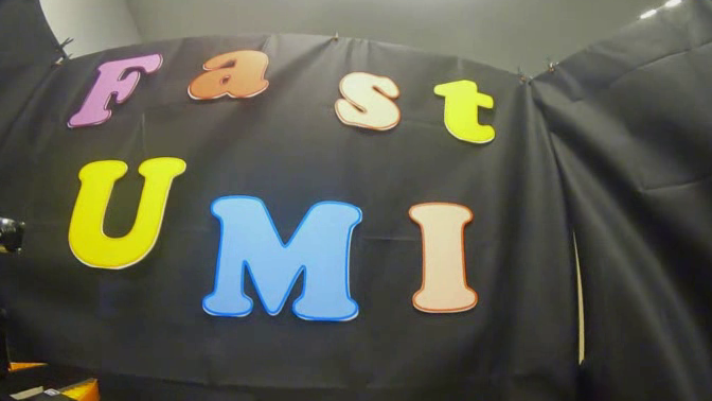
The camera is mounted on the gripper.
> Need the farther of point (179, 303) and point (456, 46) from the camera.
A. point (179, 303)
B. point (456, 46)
B
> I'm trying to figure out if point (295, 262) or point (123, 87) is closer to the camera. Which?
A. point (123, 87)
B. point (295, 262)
B
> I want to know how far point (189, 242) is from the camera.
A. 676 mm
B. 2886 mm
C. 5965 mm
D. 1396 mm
A
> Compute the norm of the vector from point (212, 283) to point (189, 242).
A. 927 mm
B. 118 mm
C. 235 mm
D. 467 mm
B
